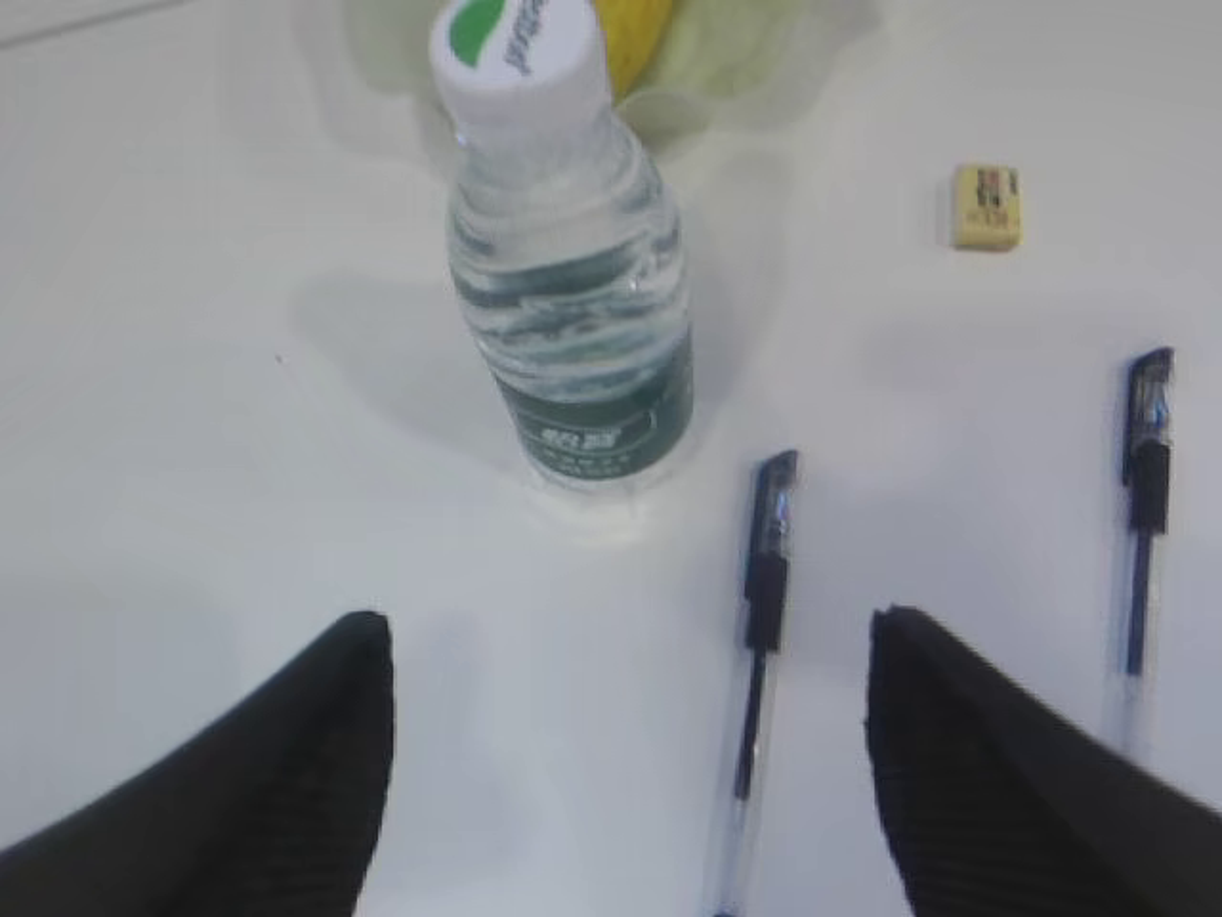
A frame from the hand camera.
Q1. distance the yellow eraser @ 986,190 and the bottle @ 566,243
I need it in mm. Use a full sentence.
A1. The Euclidean distance from the yellow eraser @ 986,190 to the bottle @ 566,243 measures 214 millimeters.

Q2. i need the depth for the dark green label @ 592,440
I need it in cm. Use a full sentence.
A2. The camera is separated from the dark green label @ 592,440 by 26.7 centimeters.

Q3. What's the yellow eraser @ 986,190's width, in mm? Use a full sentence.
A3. Width-wise, the yellow eraser @ 986,190 comes in at 21 millimeters.

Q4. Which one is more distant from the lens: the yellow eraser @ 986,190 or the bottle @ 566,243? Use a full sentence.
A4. Of the yellow eraser @ 986,190 and the bottle @ 566,243, the one farther from the camera is the yellow eraser.

